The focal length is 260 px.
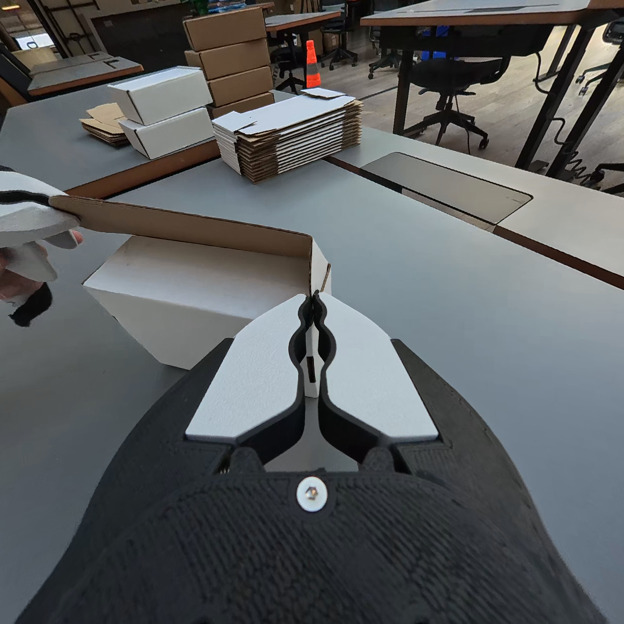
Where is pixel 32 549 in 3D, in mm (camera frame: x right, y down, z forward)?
(-187, 159, 175)

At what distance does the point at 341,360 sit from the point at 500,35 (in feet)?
6.260

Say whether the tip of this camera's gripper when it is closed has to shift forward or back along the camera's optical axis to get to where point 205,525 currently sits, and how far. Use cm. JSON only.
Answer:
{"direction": "back", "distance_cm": 9.9}

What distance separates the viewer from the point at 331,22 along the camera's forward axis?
13.237ft

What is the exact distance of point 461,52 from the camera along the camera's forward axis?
136.7 cm

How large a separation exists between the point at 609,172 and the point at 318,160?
2.239m

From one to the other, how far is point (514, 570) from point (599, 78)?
412.0 centimetres

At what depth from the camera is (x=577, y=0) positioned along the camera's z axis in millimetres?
1092

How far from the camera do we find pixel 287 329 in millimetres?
100

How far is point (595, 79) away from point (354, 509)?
13.508 ft

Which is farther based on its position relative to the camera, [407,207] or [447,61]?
[447,61]

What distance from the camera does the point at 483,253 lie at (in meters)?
0.307

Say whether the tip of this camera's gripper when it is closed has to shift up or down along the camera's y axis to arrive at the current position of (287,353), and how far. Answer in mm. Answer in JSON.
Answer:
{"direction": "down", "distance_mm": 22}

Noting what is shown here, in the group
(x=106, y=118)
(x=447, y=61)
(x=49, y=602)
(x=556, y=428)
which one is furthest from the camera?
(x=447, y=61)

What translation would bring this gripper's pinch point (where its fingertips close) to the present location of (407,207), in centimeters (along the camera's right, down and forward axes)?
(13.9, -14.5, 23.7)

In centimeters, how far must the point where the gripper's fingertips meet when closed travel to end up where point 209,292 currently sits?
6.5

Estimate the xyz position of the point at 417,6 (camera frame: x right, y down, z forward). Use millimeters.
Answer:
(661, -1904, 1635)

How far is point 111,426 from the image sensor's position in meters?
0.223

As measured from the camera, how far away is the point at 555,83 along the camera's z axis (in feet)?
4.284

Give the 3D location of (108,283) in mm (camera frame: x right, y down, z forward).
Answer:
(-131, -18, 168)

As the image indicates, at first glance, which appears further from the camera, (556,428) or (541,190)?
(541,190)

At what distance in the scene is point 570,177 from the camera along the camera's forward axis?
5.362 feet

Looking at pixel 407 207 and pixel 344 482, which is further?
pixel 407 207

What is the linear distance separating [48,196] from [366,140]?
1.847 ft

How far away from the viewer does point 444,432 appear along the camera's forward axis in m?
0.065

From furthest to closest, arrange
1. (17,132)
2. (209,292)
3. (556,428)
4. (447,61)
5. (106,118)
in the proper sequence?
(447,61) > (17,132) > (106,118) > (556,428) > (209,292)

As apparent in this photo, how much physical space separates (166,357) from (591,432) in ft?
1.084
